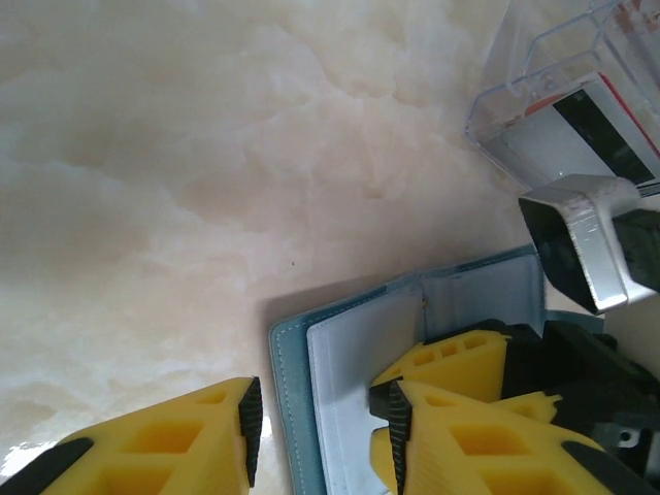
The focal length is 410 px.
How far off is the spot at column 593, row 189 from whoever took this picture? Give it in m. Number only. 0.129
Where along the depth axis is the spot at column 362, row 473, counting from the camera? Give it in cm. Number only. 18.9
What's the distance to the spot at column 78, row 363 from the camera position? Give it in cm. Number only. 12.8
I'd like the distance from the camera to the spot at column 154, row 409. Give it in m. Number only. 0.073
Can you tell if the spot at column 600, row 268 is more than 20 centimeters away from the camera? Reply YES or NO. NO.
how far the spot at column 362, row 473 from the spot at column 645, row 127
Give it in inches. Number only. 8.6
